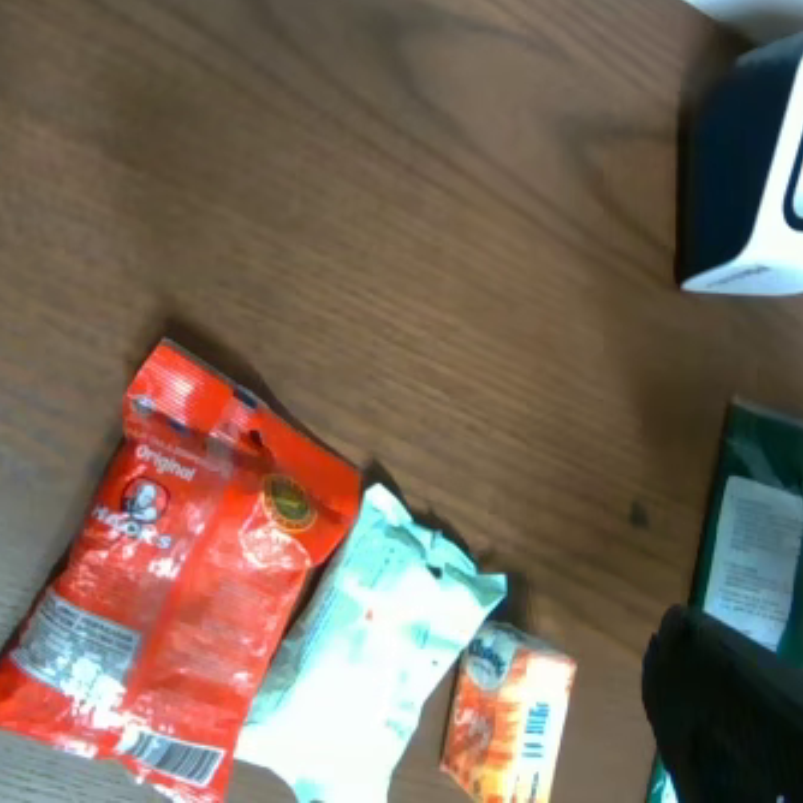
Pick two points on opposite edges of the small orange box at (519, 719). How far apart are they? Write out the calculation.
Real size ≈ 5.0 cm
Opposite edges: (453, 705), (562, 728)
Size in the image = √((562 − 453)² + (728 − 705)²) = 111 px
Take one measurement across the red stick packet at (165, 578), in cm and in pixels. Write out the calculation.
Real size ≈ 9.0 cm
Opposite edges: (79, 536), (279, 635)
Size in the image = √((279 − 79)² + (635 − 536)²) = 223 px
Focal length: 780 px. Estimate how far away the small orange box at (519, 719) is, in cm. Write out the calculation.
Depth = focal length × real size / size in the image = 780 × 5.0 / 111 = 35.1 cm
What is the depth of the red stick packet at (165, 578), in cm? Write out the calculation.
Depth = focal length × real size / size in the image = 780 × 9.0 / 223 = 31.5 cm
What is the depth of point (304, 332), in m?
0.357
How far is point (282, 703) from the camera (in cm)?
32.8
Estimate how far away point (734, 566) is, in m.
0.420
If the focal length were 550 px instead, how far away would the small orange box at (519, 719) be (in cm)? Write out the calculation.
Depth = focal length × real size / size in the image = 550 × 5.0 / 111 = 24.8 cm
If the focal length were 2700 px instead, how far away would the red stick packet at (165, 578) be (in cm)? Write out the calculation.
Depth = focal length × real size / size in the image = 2700 × 9.0 / 223 = 109.0 cm
